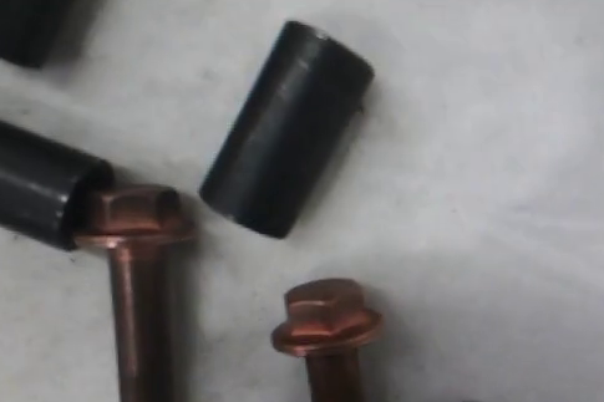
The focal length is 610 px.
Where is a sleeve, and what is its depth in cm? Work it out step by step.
Position in the image: (16, 176)
Endpoints: (5, 227), (39, 136)
Size in pixels = sqrt((39 - 5)^2 + (227 - 136)^2) = 97 px
True size ≈ 1.7 cm
Depth = focal length * true size / size in pixels = 610 * 1.7 / 97 = 10.7 cm
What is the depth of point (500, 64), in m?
0.11
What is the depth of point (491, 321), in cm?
12.0
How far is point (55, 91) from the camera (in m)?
0.11
